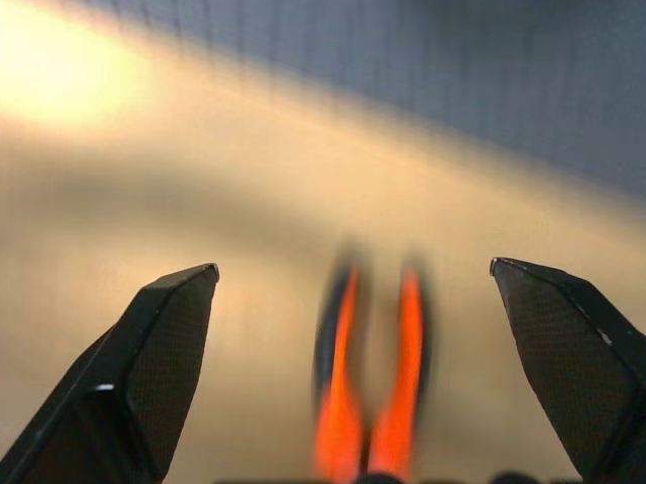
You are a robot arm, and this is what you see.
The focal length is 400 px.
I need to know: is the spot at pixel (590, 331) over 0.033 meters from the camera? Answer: yes
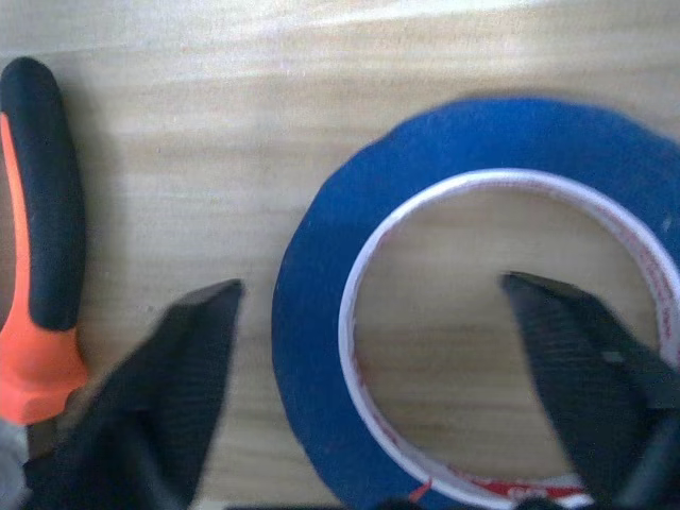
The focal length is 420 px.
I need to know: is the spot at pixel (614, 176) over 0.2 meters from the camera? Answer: no
